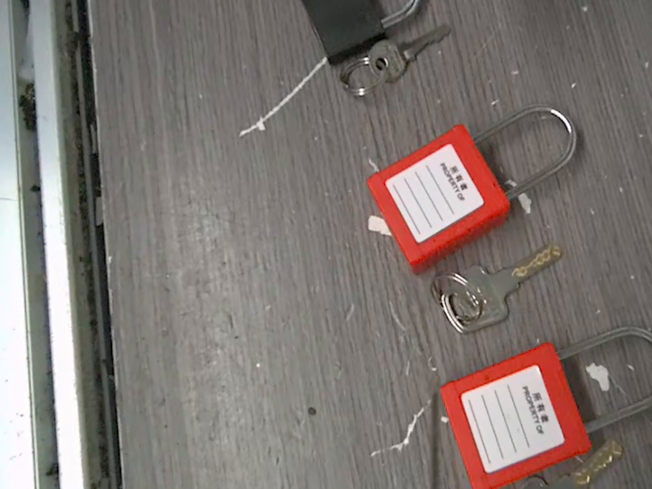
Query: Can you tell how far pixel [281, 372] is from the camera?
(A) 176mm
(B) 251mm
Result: (B) 251mm
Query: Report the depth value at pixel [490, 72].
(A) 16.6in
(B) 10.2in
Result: (B) 10.2in
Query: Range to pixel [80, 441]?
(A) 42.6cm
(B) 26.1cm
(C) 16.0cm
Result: (B) 26.1cm
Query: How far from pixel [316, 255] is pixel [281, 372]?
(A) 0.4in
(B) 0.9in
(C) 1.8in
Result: (C) 1.8in
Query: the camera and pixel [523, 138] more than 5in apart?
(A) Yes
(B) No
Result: (A) Yes
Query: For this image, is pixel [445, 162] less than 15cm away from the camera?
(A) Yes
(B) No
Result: (B) No
